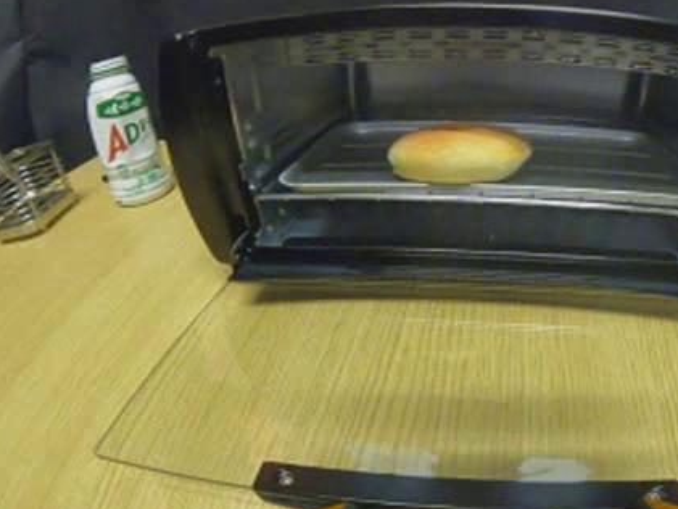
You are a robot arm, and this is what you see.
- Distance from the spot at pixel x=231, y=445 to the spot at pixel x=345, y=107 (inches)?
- 11.9 in
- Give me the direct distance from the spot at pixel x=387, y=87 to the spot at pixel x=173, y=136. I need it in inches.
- 8.3 in
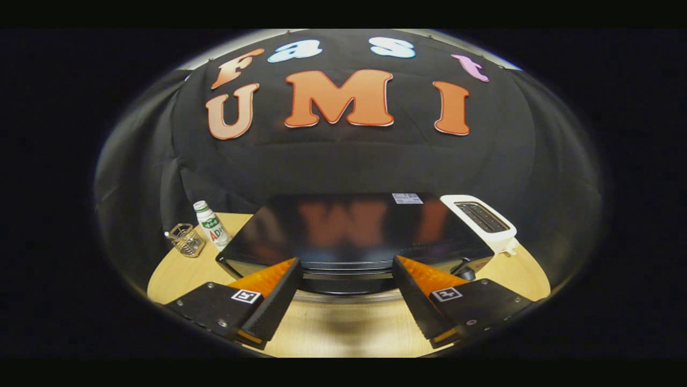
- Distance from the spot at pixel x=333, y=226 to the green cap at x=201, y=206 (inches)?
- 14.0 in
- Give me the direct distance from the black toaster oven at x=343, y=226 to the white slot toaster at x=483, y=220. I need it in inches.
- 13.0 in
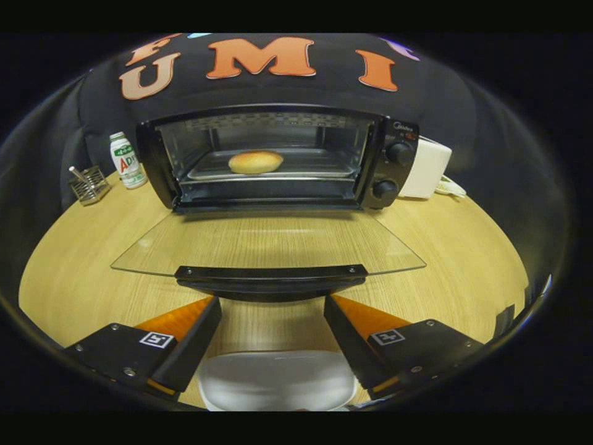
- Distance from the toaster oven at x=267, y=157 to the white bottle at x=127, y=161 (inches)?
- 14.5 in
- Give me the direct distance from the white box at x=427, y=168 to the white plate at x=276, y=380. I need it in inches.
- 16.7 in
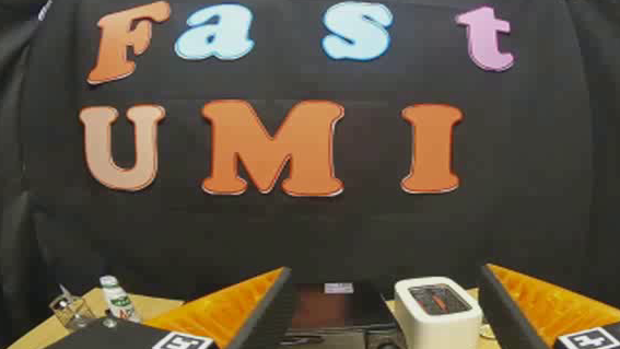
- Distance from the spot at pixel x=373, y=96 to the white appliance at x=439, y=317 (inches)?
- 25.5 in
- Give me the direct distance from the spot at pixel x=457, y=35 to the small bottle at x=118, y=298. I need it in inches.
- 45.7 in
